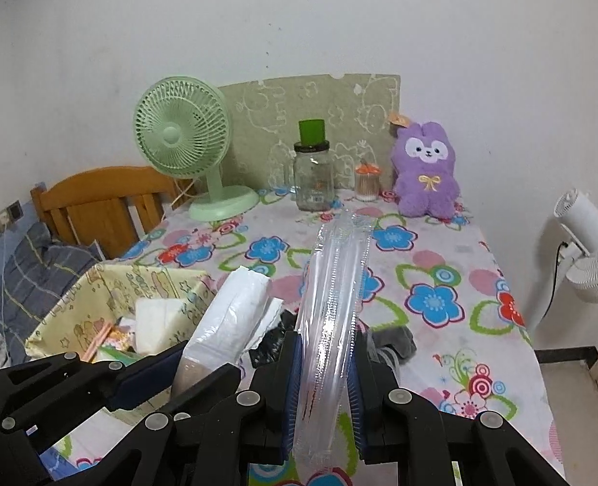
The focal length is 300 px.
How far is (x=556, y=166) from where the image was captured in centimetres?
53.7

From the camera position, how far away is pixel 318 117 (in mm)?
661

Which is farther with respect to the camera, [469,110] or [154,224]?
[154,224]

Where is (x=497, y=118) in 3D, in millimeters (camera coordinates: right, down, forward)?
(455, -304, 541)

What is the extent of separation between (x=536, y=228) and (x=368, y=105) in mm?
568

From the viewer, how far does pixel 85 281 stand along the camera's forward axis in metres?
0.319

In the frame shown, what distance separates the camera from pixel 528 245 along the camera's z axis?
26.27 inches

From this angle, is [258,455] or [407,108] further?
[407,108]

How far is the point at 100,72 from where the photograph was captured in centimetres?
67.7

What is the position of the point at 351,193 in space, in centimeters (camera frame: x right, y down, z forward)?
(12.5, -12.0, 69.9)

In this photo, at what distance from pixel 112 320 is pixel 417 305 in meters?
0.422

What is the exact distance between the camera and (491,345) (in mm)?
280

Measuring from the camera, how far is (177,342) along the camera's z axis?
0.762 feet

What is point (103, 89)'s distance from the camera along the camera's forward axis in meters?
0.708

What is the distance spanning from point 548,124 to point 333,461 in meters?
0.814

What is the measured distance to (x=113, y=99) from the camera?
28.38 inches

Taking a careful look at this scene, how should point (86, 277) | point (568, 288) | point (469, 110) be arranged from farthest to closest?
1. point (568, 288)
2. point (469, 110)
3. point (86, 277)

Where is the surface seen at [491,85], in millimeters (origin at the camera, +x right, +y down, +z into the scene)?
(427, -373, 508)

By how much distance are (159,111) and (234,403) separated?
0.566m

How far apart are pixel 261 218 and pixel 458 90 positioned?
53.1cm

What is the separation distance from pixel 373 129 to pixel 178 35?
573mm

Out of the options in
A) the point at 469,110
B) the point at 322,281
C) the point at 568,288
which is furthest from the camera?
the point at 568,288
